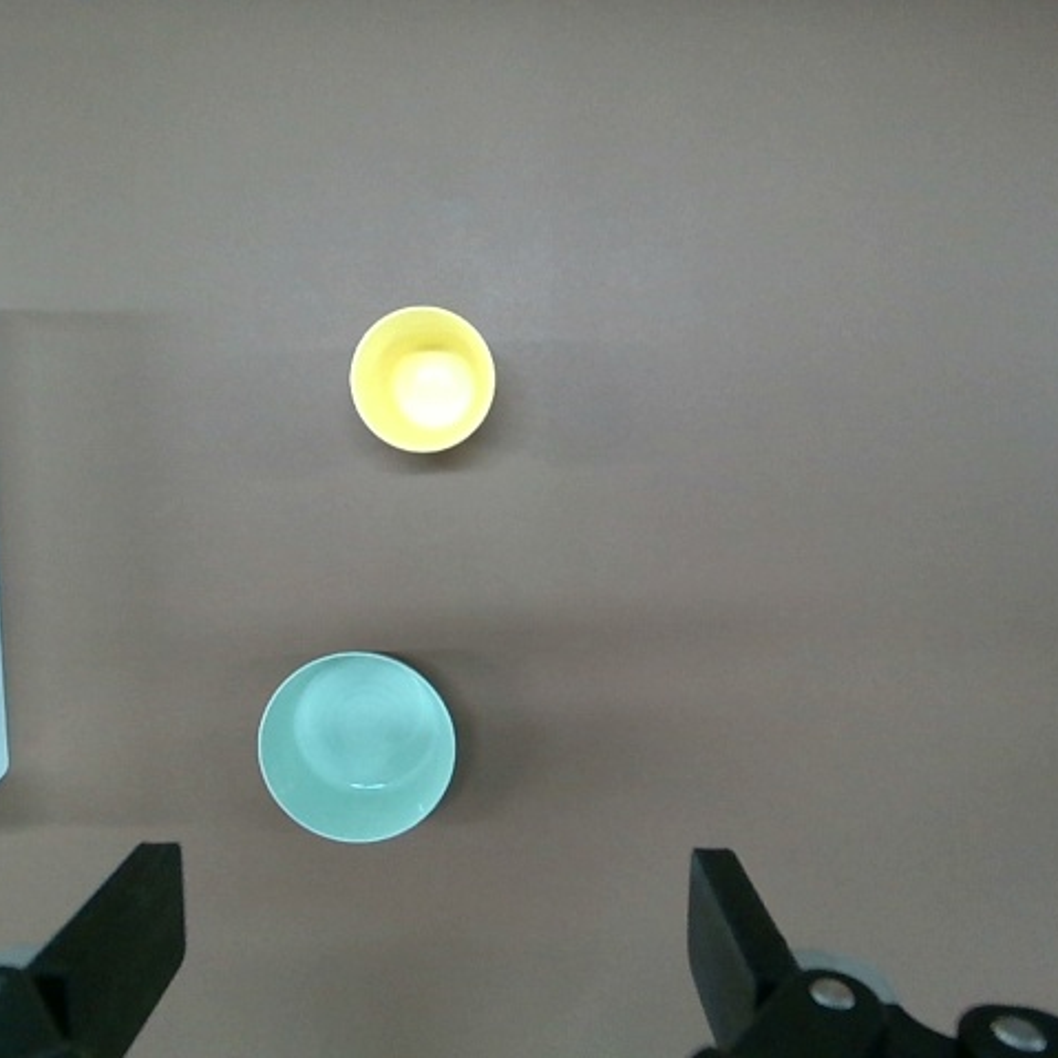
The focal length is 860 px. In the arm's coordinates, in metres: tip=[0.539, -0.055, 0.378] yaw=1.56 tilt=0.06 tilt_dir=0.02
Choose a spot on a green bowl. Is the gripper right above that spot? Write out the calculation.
Green bowl: at (358, 727)
Where the gripper would land: (477, 544)
Error right in the image ~ -0.082 m
Error up in the image ~ -0.120 m
Image right, in the arm's axes = (cos(yaw), sin(yaw)) = (cos(1.56), sin(1.56)) = (0.011, 1.000)
Image up, in the arm's axes = (-sin(yaw), cos(yaw)) = (-1.000, 0.011)
Move = error right * image right + error up * image up = -0.082 * (0.011, 1.000) + (-0.120) * (-1.000, 0.011) = (0.119, -0.083) m
Goal = tip + move = (0.539, -0.055) + (0.119, -0.083) = (0.658, -0.138) m
Distance to move = sqrt(0.119**2 + (-0.083)**2) = 0.145 m
Lined up (within 0.02 m)? 0.145 >= 0.02, so no
